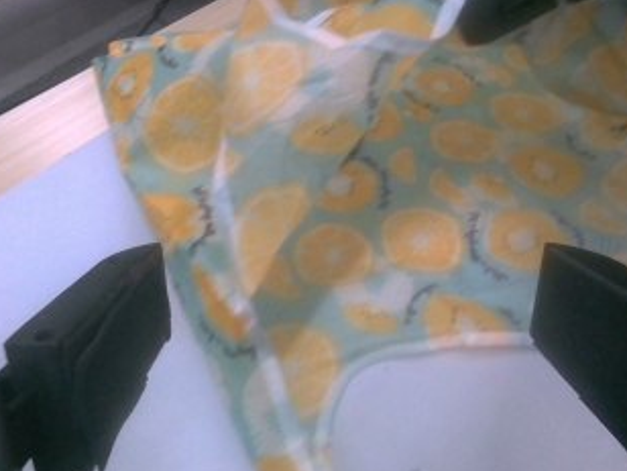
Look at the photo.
Weighing pixel (226, 341) against pixel (127, 198) for camera distance, the nearer is pixel (226, 341).
Pixel (149, 60) sits 0.254 m from the camera.
The actual distance between pixel (31, 306) and pixel (226, 341) is close to 0.133 m.
The real-world distance between pixel (420, 131) and pixel (501, 27) is approximately 0.129 m.
